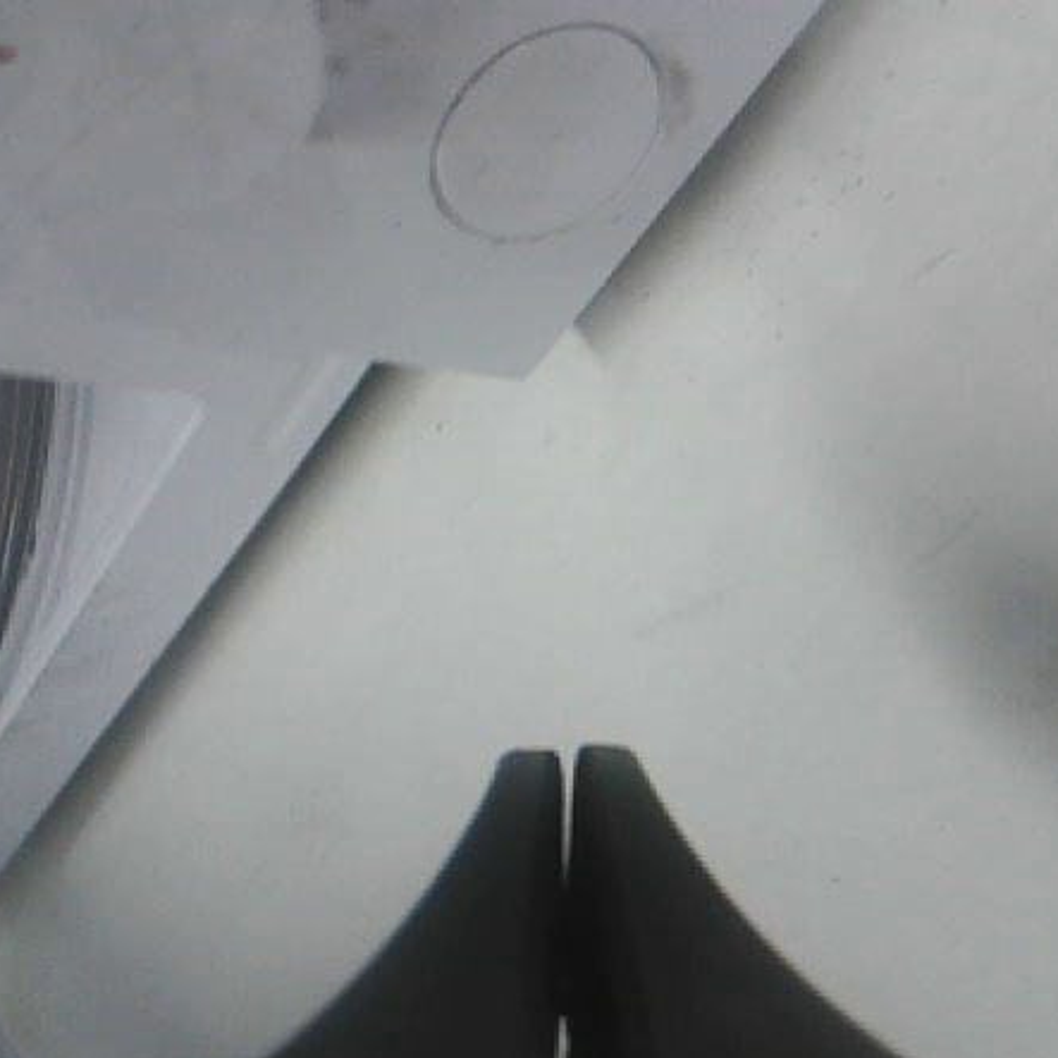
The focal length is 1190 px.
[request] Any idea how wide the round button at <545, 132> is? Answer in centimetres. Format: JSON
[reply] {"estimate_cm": 3.4}
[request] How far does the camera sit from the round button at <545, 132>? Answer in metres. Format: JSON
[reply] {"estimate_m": 0.164}
